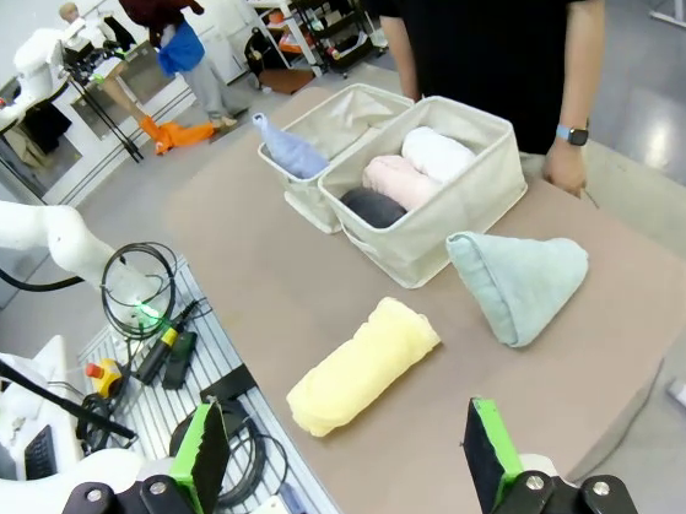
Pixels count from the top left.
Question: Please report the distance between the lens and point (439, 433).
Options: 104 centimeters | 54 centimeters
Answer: 54 centimeters

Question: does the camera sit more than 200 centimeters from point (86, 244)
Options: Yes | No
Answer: No

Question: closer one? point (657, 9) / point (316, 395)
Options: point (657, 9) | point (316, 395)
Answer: point (316, 395)

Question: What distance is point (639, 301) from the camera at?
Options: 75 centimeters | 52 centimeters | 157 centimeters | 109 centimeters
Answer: 52 centimeters

